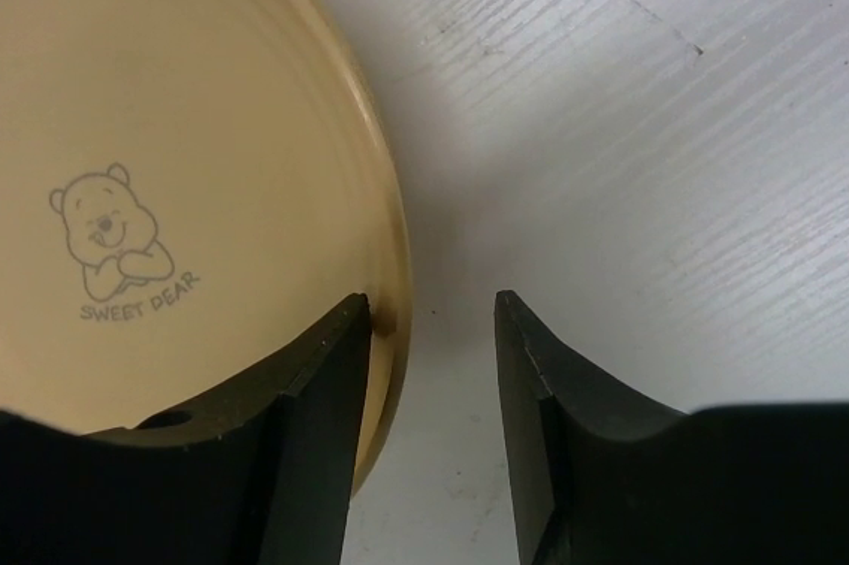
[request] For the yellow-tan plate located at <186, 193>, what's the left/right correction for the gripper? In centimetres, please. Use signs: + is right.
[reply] -7.4
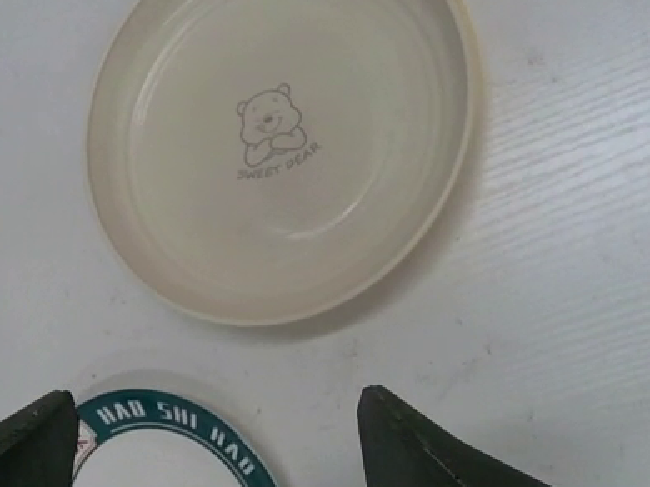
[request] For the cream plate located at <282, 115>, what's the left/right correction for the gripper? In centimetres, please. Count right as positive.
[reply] +2.7
